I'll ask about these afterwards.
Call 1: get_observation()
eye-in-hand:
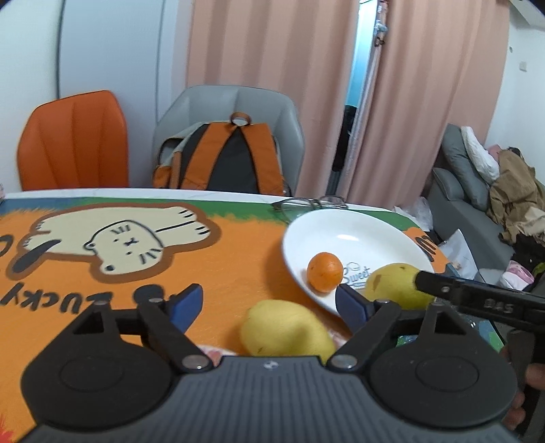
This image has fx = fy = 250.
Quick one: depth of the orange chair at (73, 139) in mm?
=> approx. 709 millimetres
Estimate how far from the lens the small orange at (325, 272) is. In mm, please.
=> approx. 252 millimetres
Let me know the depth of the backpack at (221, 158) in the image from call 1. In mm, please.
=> approx. 648 millimetres
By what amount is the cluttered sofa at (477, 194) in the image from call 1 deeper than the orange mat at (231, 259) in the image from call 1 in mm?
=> approx. 1096 millimetres
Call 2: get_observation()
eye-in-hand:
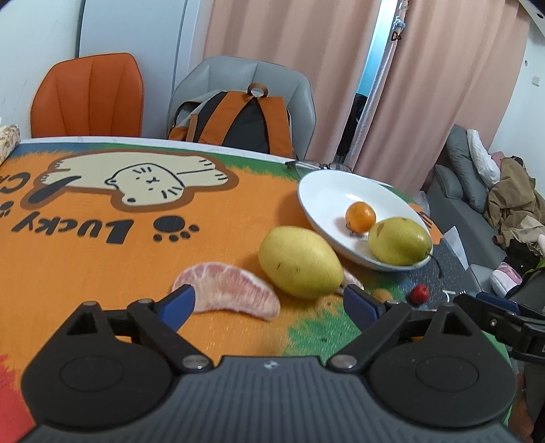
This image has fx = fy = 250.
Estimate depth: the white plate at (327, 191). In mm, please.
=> approx. 371 millimetres
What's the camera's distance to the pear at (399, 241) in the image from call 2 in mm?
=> approx. 252 millimetres
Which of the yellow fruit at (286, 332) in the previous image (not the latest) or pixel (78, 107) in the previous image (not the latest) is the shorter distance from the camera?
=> the yellow fruit at (286, 332) in the previous image (not the latest)
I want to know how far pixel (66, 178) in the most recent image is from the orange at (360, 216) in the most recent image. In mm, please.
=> approx. 434 millimetres
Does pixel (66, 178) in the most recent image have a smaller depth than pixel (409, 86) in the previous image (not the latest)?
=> yes
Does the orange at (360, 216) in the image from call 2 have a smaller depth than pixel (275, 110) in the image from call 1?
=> yes
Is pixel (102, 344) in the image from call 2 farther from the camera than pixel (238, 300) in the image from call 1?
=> no
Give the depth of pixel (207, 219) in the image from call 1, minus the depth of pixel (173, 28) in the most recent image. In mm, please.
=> -325 millimetres
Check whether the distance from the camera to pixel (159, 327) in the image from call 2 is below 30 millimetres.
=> no
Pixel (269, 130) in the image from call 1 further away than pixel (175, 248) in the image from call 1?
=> yes
